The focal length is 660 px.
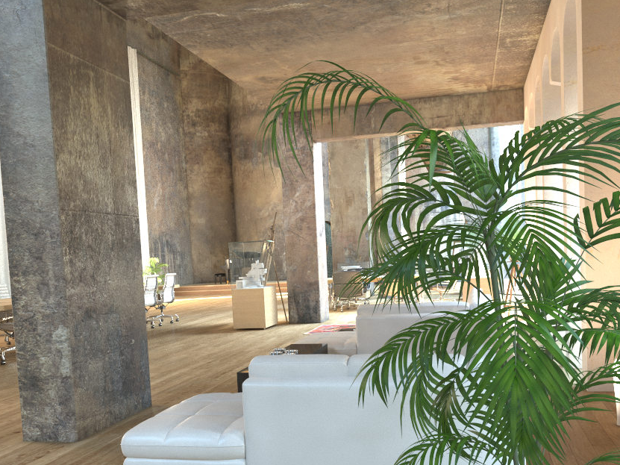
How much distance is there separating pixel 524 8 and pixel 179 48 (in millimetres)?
22047

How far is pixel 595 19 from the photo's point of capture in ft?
17.8

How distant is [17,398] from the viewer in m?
6.21

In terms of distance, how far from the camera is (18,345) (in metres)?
4.63

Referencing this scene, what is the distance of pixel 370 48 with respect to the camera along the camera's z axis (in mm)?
8713

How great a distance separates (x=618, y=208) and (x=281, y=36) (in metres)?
6.71

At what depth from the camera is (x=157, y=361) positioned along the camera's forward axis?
816 cm

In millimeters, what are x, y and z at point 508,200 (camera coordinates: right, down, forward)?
(12274, -1944, 40969)

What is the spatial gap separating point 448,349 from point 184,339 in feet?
17.9

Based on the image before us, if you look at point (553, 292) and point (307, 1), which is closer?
point (553, 292)

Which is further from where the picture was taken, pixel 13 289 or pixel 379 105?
pixel 379 105

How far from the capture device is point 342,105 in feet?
39.0

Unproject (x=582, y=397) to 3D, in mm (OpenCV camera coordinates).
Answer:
(857, 517, 2015)

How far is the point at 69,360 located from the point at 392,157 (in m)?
16.1

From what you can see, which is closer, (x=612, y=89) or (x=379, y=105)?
(x=612, y=89)

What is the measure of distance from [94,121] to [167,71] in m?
22.3

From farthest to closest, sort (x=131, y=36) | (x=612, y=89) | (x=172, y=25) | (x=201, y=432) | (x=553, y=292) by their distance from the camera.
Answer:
(x=131, y=36), (x=172, y=25), (x=612, y=89), (x=201, y=432), (x=553, y=292)

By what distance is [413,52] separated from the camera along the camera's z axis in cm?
899

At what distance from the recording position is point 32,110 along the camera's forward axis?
4626mm

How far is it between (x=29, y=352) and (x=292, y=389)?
2.40m

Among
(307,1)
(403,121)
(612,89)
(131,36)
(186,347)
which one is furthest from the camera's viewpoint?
(131,36)

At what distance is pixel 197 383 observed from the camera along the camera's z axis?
6543mm

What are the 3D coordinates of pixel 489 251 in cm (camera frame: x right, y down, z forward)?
(57, 6, 208)
